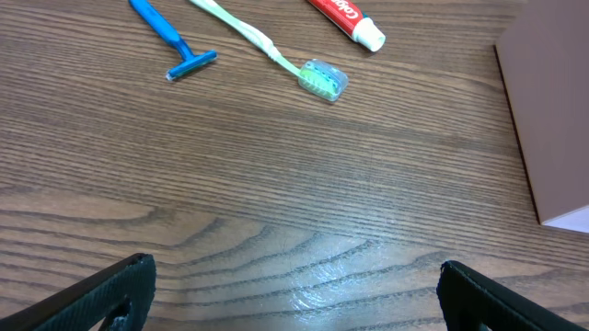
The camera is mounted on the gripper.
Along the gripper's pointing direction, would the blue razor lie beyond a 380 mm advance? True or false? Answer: false
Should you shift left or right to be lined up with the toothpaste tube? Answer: Pretty sure it's right.
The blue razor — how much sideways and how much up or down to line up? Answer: 78 mm to the left and 44 mm up.
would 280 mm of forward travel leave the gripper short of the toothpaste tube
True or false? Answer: false
